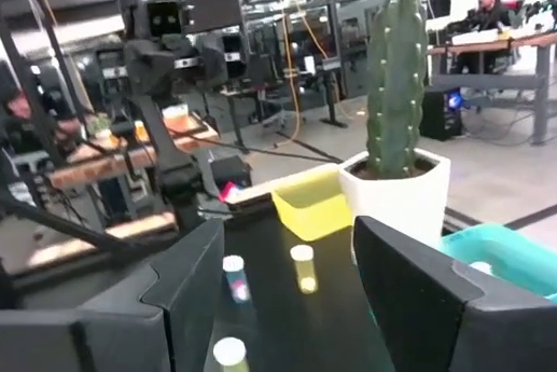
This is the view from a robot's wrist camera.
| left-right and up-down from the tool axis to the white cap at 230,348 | 4.1cm to the left, 21.0cm down |
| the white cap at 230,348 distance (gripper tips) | 26.3cm |
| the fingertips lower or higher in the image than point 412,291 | higher |
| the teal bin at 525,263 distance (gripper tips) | 39.8cm |
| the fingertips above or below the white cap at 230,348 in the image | above |
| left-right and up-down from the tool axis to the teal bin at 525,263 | 27.8cm to the right, 16.9cm down |
